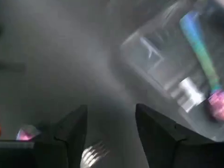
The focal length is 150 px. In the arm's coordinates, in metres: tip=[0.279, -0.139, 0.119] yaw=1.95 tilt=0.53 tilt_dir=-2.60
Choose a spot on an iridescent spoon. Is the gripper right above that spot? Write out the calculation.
Iridescent spoon: at (207, 75)
Where the gripper would land: (112, 109)
Gap right in the image ~ 0.133 m
Gap up in the image ~ 0.046 m
Image right, in the arm's axes = (cos(yaw), sin(yaw)) = (cos(1.95), sin(1.95)) = (-0.370, 0.929)
Image up, in the arm's axes = (-sin(yaw), cos(yaw)) = (-0.929, -0.370)
Move = gap right * image right + gap up * image up = 0.133 * (-0.370, 0.929) + 0.046 * (-0.929, -0.370) = (-0.092, 0.107) m
New position = tip + move = (0.279, -0.139) + (-0.092, 0.107) = (0.187, -0.032) m
Distance to move = sqrt((-0.092)**2 + 0.107**2) = 0.141 m
Lined up (within 0.02 m)? 0.141 >= 0.02, so no
